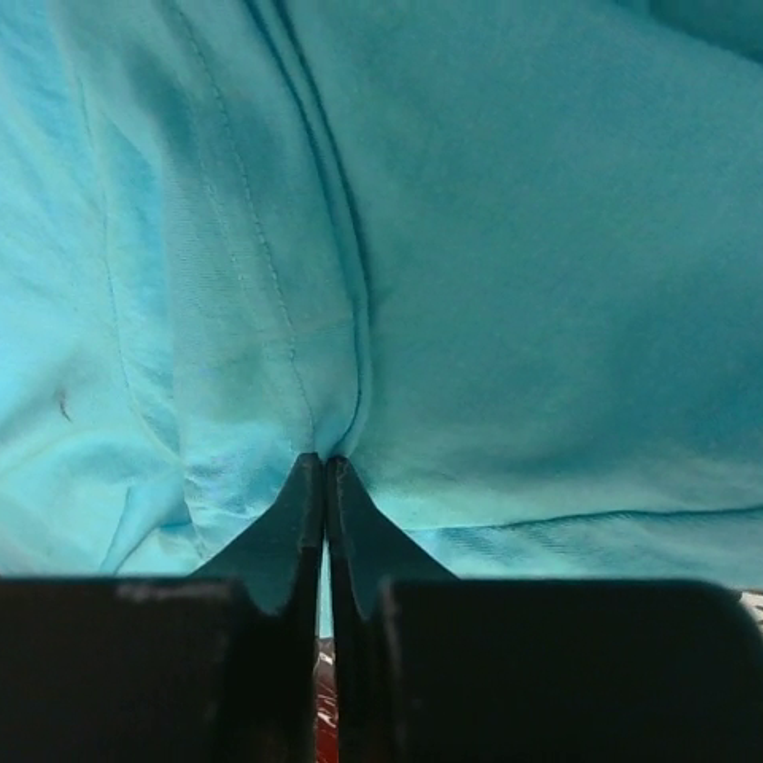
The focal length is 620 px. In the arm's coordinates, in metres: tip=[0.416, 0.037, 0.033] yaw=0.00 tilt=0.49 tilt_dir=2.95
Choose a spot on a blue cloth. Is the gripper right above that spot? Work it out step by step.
Blue cloth: at (493, 250)
Where the gripper would land: (347, 435)
Offset right in the image ≈ 0.027 m
Offset up in the image ≈ 0.061 m
Image right, in the arm's axes = (cos(yaw), sin(yaw)) = (cos(0.00), sin(0.00)) = (1.000, 0.000)
Image up, in the arm's axes = (-sin(yaw), cos(yaw)) = (0.000, 1.000)
Move = offset right · image right + offset up · image up = 0.027 · (1.000, 0.000) + 0.061 · (0.000, 1.000) = (0.027, 0.061) m
Goal = tip + move = (0.416, 0.037) + (0.027, 0.061) = (0.443, 0.098) m
Distance to move = √(0.027² + 0.061²) = 0.067 m
Lined up (within 0.02 m)? 0.067 ≥ 0.02, so no
